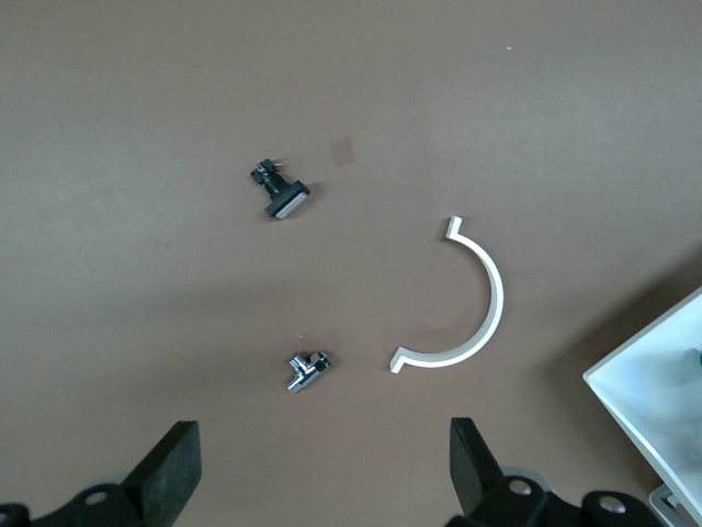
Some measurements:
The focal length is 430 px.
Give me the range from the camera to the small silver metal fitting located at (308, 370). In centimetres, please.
Depth: 50.4 centimetres.

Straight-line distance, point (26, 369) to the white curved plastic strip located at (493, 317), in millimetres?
My estimate is 580 millimetres.

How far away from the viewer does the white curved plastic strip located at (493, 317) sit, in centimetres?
Approximately 49.1 centimetres.

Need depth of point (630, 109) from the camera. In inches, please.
About 18.4 inches.

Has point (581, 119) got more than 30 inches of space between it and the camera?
No.

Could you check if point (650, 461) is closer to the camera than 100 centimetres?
Yes.

